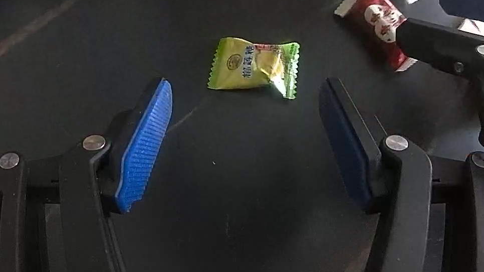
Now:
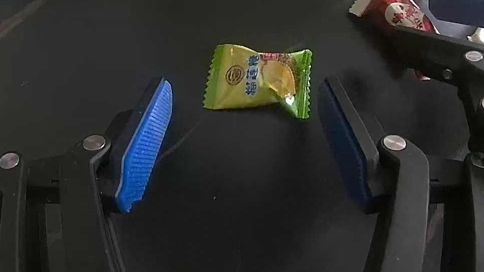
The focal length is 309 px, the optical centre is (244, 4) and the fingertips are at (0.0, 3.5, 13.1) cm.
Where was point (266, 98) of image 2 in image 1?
[258, 80]
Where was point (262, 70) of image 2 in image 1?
[256, 57]
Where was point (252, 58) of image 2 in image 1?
[248, 48]
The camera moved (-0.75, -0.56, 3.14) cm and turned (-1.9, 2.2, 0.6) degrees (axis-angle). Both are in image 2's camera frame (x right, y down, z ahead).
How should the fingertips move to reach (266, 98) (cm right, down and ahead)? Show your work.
Same point in image 1: (258, 80)
Lens distortion: small
Corrected for the turn = (258, 80) rotated by (1.9, -2.2, -0.6) degrees = (247, 69)
Shift in y = 69 − 98 = -29 px
Pixels from centre = 69 − 4 = 65 px
Depth = (focal length × move down − pixels from centre × move ahead) / shift = (309 × (-0.56) − 65 × 3.14) / (-29) = (-173.04 − 204.1) / (-29) = -377.14 / (-29) = 13.0 cm
Right of the camera = (x − centre x) × depth / focal length = (266 − 244) × 13.0 / 309 = 0.9 cm
Down from the camera = (y − centre y) × depth / focal length = (98 − 4) × 13.0 / 309 = 4.0 cm
Offset = (right, down, depth) − fingertips = (0.9, 4.0, 13.0) − (0.0, 3.5, 13.1) = (0.9, 0.5, -0.1) cm
Between the fingers? yes
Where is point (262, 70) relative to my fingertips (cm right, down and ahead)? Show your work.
Same point in image 1: (256, 57)
Lens distortion: small
Corrected for the turn = (256, 57) rotated by (1.9, -2.2, -0.6) degrees = (245, 46)
Shift in y = 46 − 70 = -24 px
Pixels from centre = 46 − 4 = 42 px
Depth = (focal length × move down − pixels from centre × move ahead) / shift = (309 × (-0.56) − 42 × 3.14) / (-24) = (-173.04 − 131.88) / (-24) = -304.92 / (-24) = 12.7 cm
Right of the camera = (x − centre x) × depth / focal length = (262 − 244) × 12.7 / 309 = 0.7 cm
Down from the camera = (y − centre y) × depth / focal length = (70 − 4) × 12.7 / 309 = 2.7 cm
Offset = (right, down, depth) − fingertips = (0.7, 2.7, 12.7) − (0.0, 3.5, 13.1) = (0.7, -0.8, -0.4) cm
Between the fingers? yes
